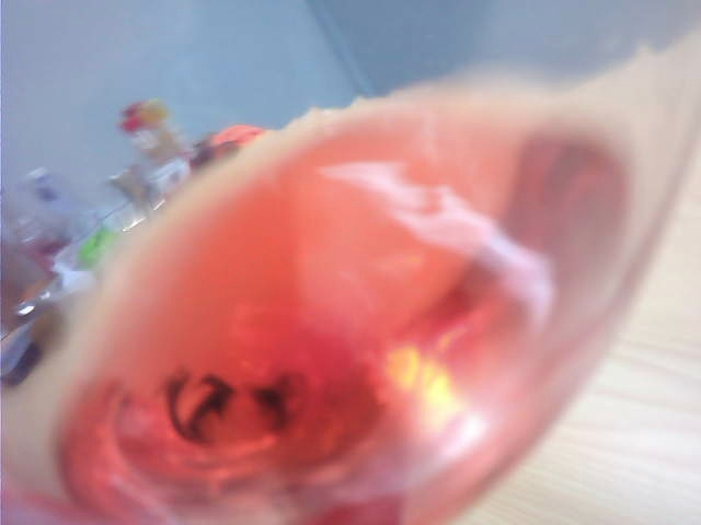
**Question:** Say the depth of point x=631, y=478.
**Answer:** 23.4 cm

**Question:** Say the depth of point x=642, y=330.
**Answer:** 29.6 cm

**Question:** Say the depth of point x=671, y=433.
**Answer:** 24.0 cm

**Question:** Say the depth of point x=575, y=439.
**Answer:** 26.4 cm

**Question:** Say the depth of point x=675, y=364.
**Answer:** 26.8 cm

